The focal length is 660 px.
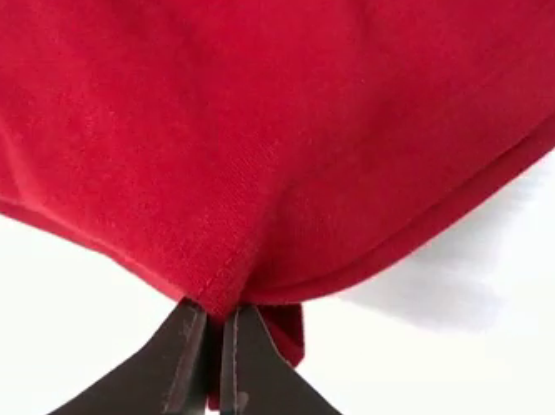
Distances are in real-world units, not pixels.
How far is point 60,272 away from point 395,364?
164mm

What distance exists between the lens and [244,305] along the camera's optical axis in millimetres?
135

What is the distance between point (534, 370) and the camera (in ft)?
0.843

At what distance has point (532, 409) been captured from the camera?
26.2cm

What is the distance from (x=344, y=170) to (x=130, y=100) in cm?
7.9

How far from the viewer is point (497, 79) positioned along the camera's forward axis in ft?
0.729

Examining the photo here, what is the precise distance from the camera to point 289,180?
223 mm

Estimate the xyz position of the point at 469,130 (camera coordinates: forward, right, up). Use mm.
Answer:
(227, 65, 26)

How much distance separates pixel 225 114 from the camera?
0.230m

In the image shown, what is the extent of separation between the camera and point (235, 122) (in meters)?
0.229

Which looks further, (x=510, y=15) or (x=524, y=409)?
(x=524, y=409)

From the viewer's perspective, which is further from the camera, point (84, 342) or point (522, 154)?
point (84, 342)

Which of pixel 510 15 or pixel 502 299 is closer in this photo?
pixel 510 15

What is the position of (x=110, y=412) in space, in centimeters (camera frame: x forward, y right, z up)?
(8.0, -2.1, -2.6)

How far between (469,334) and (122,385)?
19.8cm

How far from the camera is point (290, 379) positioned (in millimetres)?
94

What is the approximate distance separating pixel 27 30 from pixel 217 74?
0.077 metres

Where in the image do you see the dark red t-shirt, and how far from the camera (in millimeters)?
[212, 49], 235 millimeters
